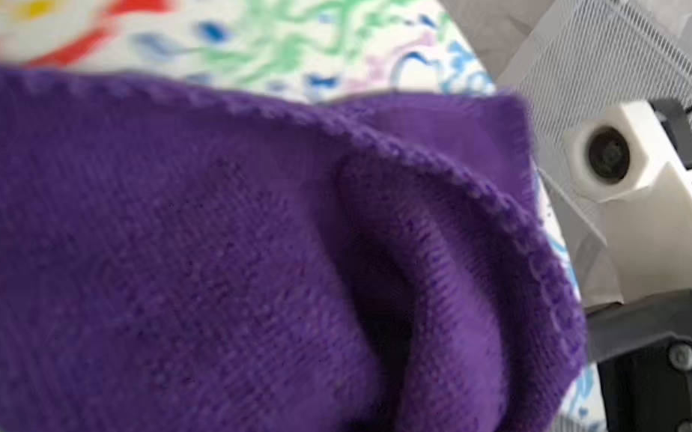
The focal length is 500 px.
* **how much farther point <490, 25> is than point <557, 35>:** 10.9 cm
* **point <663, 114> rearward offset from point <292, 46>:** 7.2 cm
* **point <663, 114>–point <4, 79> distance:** 19.9 cm
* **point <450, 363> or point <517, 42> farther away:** point <517, 42>
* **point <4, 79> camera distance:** 6.9 cm
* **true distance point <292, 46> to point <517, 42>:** 61.6 cm
